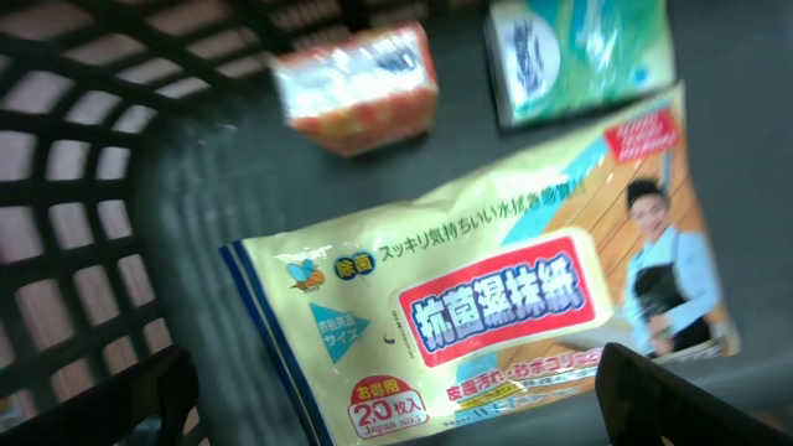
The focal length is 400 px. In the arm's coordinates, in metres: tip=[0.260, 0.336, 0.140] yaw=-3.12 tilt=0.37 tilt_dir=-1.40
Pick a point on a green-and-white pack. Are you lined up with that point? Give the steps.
Green-and-white pack: pixel (576, 56)
Spot straight below the gripper: (407, 278)
Gap right in the picture ≈ 0.077 m
Gap up in the picture ≈ 0.102 m
Picture right, in the arm's axes = (cos(yaw), sin(yaw)) = (cos(-3.12), sin(-3.12)) = (-1.000, -0.022)
Picture up, in the arm's axes = (-sin(yaw), cos(yaw)) = (0.022, -1.000)
Move = gap right × picture right + gap up × picture up = 0.077 × (-1.000, -0.022) + 0.102 × (0.022, -1.000) = (-0.075, -0.104) m
Goal = tip + move = (0.260, 0.336) + (-0.075, -0.104) = (0.185, 0.232) m
Distance to move = √((-0.075)² + (-0.104)²) = 0.128 m
Lined up (within 0.02 m)? 0.128 ≥ 0.02, so no
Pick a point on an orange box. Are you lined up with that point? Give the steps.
Orange box: pixel (357, 86)
Spot straight below the gripper: (407, 278)
Gap right in the picture ≈ -0.016 m
Gap up in the picture ≈ 0.076 m
Picture right, in the arm's axes = (cos(yaw), sin(yaw)) = (cos(-3.12), sin(-3.12)) = (-1.000, -0.022)
Picture up, in the arm's axes = (-sin(yaw), cos(yaw)) = (0.022, -1.000)
Move = gap right × picture right + gap up × picture up = -0.016 × (-1.000, -0.022) + 0.076 × (0.022, -1.000) = (0.018, -0.076) m
Goal = tip + move = (0.260, 0.336) + (0.018, -0.076) = (0.278, 0.260) m
Distance to move = √(0.018² + (-0.076)²) = 0.078 m
Lined up (within 0.02 m)? 0.078 ≥ 0.02, so no
